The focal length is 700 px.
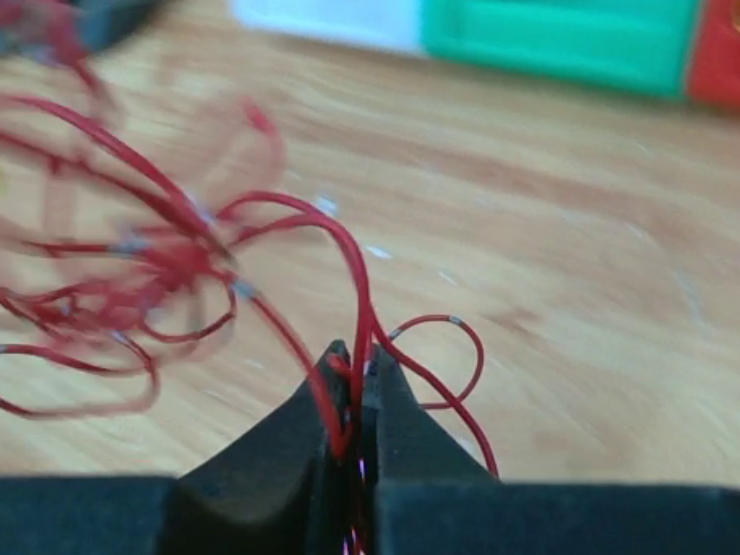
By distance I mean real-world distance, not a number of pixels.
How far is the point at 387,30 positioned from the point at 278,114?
0.085 meters

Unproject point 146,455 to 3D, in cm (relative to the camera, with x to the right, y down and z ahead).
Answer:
(-10.7, 8.5, 33.7)

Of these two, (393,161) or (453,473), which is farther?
(393,161)

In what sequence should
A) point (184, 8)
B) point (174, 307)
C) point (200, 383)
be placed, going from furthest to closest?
point (184, 8) → point (174, 307) → point (200, 383)

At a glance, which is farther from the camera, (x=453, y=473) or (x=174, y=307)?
(x=174, y=307)

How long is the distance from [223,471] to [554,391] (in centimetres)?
21.9

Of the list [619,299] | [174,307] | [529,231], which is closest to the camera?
[619,299]

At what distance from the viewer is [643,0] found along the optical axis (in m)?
0.335

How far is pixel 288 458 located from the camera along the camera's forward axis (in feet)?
0.280

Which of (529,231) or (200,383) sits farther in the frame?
(200,383)

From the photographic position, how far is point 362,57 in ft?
1.276

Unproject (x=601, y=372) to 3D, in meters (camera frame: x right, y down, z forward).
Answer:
(0.092, 0.038, 0.276)

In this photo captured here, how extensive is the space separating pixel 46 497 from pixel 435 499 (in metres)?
0.019

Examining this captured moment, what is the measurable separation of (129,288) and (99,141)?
0.374 feet

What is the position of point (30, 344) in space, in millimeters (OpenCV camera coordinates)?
(-190, 38, 394)

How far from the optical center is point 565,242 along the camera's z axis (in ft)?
0.994

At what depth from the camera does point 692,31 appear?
266 mm

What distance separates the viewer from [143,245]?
1.290 feet

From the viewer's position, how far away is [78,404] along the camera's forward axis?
1.193 feet

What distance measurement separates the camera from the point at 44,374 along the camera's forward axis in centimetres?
38.0

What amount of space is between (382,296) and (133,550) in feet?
0.961

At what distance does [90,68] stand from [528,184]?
319 mm

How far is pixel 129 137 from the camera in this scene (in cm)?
43.2
